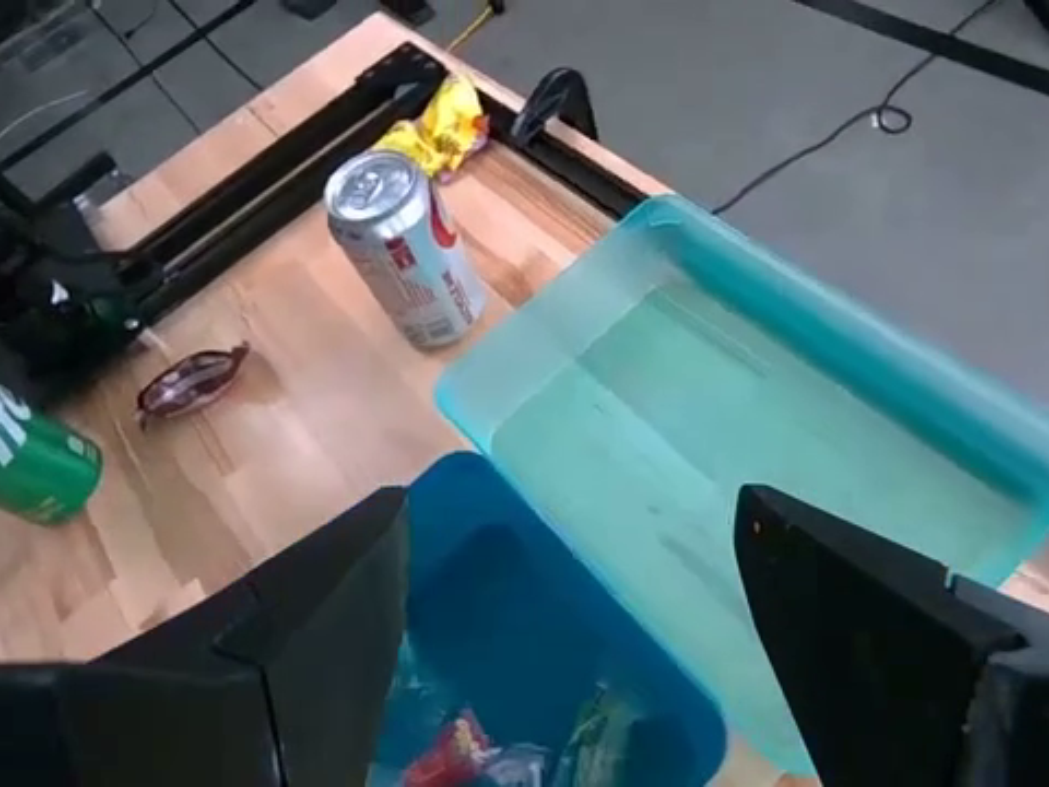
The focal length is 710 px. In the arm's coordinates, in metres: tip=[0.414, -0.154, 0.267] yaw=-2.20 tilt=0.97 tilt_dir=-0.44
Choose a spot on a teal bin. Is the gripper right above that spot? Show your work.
Teal bin: pixel (689, 374)
Where the gripper would land: (693, 738)
Offset right in the picture ≈ 0.022 m
Offset up in the picture ≈ 0.199 m
Picture right, in the arm's axes = (cos(yaw), sin(yaw)) = (cos(-2.20), sin(-2.20)) = (-0.589, -0.808)
Picture up, in the arm's axes = (-sin(yaw), cos(yaw)) = (0.808, -0.589)
Move = offset right × picture right + offset up × picture up = 0.022 × (-0.589, -0.808) + 0.199 × (0.808, -0.589) = (0.148, -0.135) m
Goal = tip + move = (0.414, -0.154) + (0.148, -0.135) = (0.562, -0.289) m
Distance to move = √(0.148² + (-0.135)²) = 0.200 m
Lined up (within 0.02 m)? 0.200 ≥ 0.02, so no
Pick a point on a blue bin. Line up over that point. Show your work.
Blue bin: pixel (525, 637)
Where the gripper would land: (693, 738)
Offset right in the picture ≈ -0.080 m
Offset up in the picture ≈ 0.053 m
Picture right, in the arm's axes = (cos(yaw), sin(yaw)) = (cos(-2.20), sin(-2.20)) = (-0.589, -0.808)
Picture up, in the arm's axes = (-sin(yaw), cos(yaw)) = (0.808, -0.589)
Move = offset right × picture right + offset up × picture up = -0.080 × (-0.589, -0.808) + 0.053 × (0.808, -0.589) = (0.090, 0.033) m
Goal = tip + move = (0.414, -0.154) + (0.090, 0.033) = (0.504, -0.121) m
Distance to move = √(0.090² + 0.033²) = 0.096 m
Lined up already (within 0.02 m)? 0.096 ≥ 0.02, so no
